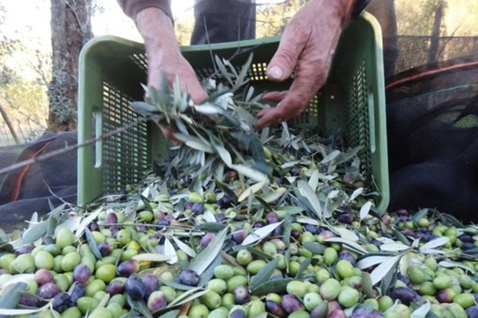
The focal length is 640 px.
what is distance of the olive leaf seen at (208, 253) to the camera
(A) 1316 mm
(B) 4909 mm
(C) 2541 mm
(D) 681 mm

(D)

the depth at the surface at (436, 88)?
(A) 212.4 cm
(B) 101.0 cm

(B)

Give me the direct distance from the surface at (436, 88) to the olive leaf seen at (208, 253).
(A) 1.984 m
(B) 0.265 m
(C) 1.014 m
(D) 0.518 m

(D)

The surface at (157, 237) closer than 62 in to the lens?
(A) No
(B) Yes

(B)

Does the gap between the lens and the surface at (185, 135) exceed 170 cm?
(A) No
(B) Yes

(A)

